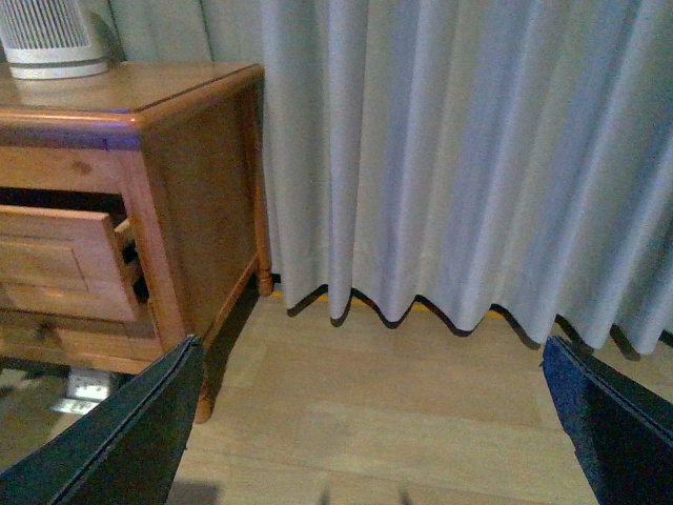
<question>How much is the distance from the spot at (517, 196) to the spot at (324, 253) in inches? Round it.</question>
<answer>16</answer>
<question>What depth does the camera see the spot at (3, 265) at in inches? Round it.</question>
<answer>21</answer>
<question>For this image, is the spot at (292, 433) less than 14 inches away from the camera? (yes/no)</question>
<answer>no</answer>
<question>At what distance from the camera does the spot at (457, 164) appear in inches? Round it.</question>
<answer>29</answer>
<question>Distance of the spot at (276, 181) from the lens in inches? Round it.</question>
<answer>30</answer>
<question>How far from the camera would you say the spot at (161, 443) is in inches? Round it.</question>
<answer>3</answer>
